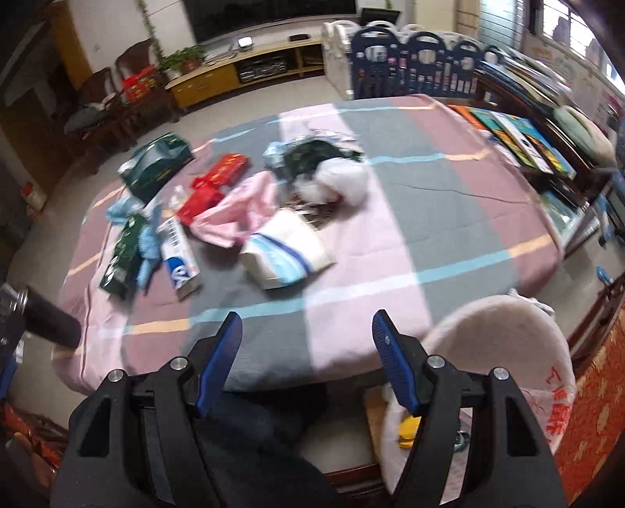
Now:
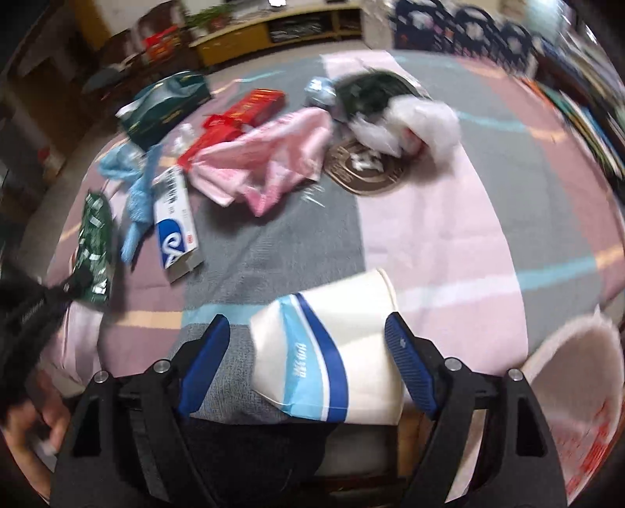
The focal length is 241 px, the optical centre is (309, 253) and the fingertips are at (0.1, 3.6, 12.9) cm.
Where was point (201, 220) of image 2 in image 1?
[199, 256]
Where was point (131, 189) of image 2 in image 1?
[142, 235]
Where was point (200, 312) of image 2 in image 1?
[202, 316]
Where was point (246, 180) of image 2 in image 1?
[237, 229]
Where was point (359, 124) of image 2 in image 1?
[298, 184]
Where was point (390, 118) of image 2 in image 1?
[316, 179]
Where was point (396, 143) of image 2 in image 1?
[322, 196]
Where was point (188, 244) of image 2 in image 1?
[192, 272]
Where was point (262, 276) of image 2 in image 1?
[242, 289]
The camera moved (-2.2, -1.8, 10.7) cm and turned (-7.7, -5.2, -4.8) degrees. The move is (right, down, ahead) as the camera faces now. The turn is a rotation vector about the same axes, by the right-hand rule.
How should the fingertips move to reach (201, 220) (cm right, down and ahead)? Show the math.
Match in image 1: (199, 256)
Lens distortion: too large to triangulate
Estimated depth: about 21.4 cm
Right of the camera: about -10.4 cm
Down from the camera: about -3.2 cm
Offset = (right, down, depth) - fingertips = (-10.4, -3.2, 21.4) - (0.1, 3.6, 12.9) = (-10.5, -6.8, 8.5) cm
Between the fingers? no
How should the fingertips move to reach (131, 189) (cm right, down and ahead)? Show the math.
Match in image 1: (142, 235)
Lens distortion: too large to triangulate
Estimated depth: about 20.1 cm
Right of the camera: about -19.3 cm
Down from the camera: about -6.9 cm
Offset = (right, down, depth) - fingertips = (-19.3, -6.9, 20.1) - (0.1, 3.6, 12.9) = (-19.4, -10.5, 7.2) cm
Between the fingers? no
